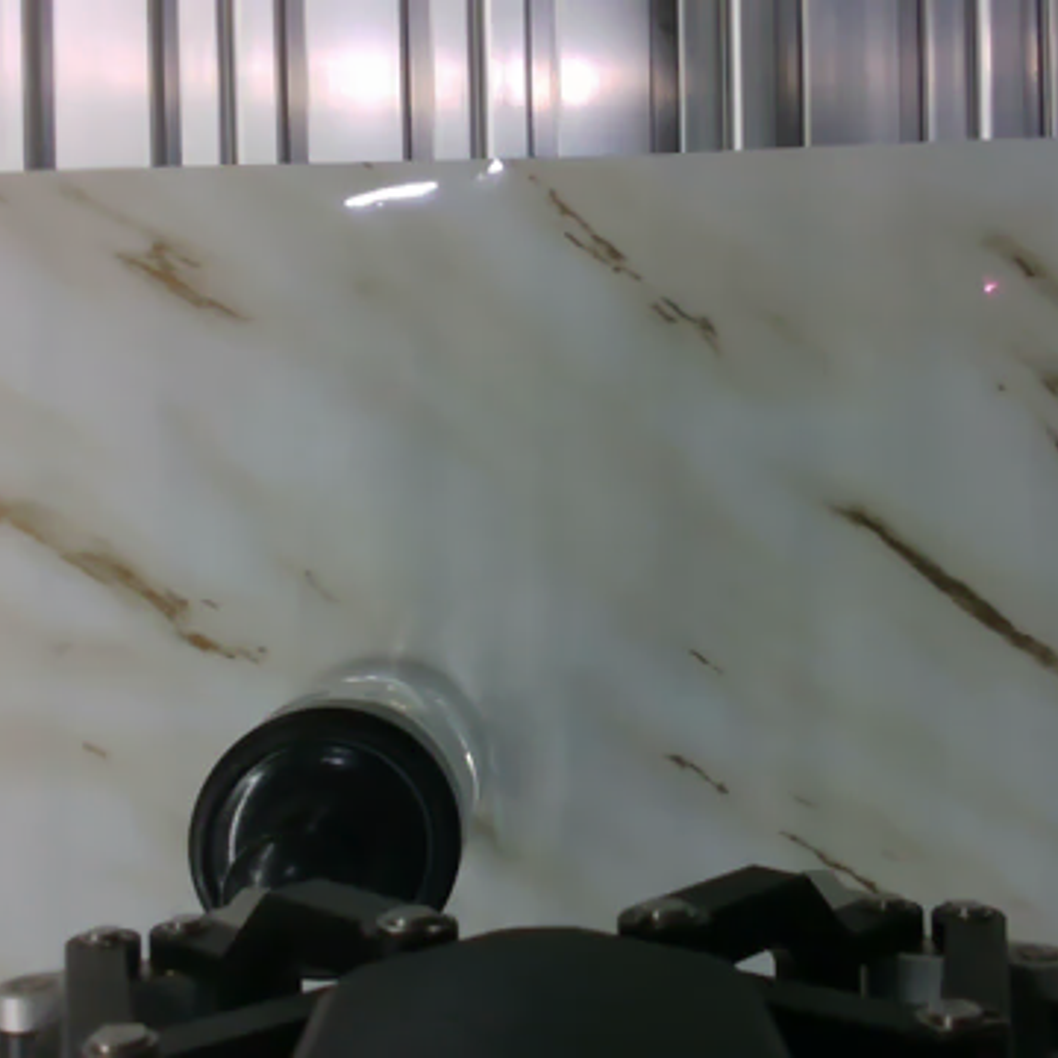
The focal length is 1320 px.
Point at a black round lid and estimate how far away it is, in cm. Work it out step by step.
Position in the image: (327, 794)
Edge pixels: (195, 806), (456, 806)
Apparent span = 456 − 195 = 261 px
Physical span ≈ 6.3 cm
Distance = focal length × physical span / apparent span = 1320 × 6.3 / 261 = 31.9 cm
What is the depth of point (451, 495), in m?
0.430
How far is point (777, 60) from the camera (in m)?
0.435
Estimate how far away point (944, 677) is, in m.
0.434
